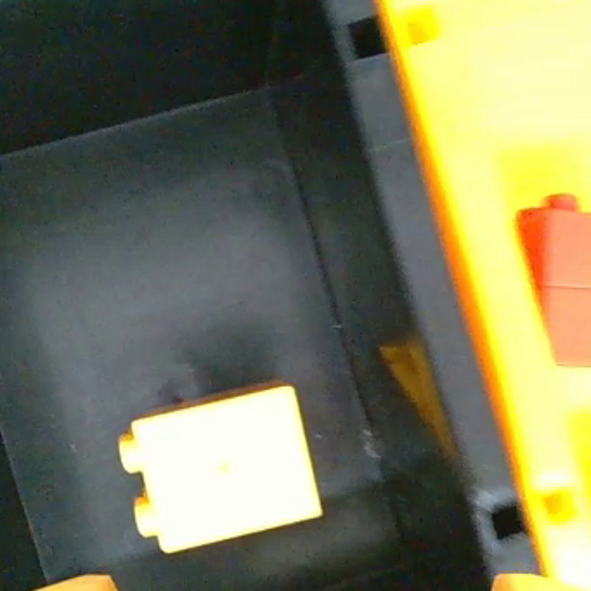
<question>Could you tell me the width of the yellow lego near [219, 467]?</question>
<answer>Maybe 3.9 centimeters.</answer>
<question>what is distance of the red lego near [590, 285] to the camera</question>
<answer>16.9 centimeters.</answer>
